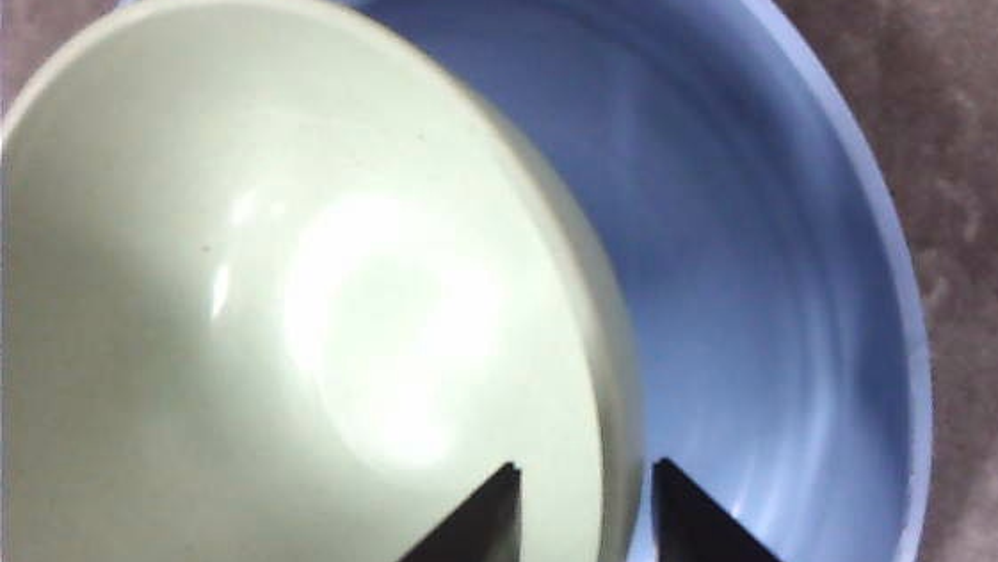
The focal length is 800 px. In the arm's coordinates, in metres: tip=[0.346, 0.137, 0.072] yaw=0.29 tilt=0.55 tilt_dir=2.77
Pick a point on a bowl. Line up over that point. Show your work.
Bowl: pixel (310, 294)
Where the gripper would land: (674, 438)
Error right in the image: about -0.081 m
Error up in the image: about 0.026 m
Image right, in the arm's axes = (cos(yaw), sin(yaw)) = (cos(0.29), sin(0.29)) = (0.958, 0.286)
Image up, in the arm's axes = (-sin(yaw), cos(yaw)) = (-0.286, 0.958)
Move = error right * image right + error up * image up = -0.081 * (0.958, 0.286) + 0.026 * (-0.286, 0.958) = (-0.085, 0.002) m
Target = tip + move = (0.346, 0.137) + (-0.085, 0.002) = (0.261, 0.139) m
Length of the move = sqrt((-0.085)^2 + 0.002^2) = 0.085 m
Lined up already (within 0.02 m)? 0.085 >= 0.02, so no
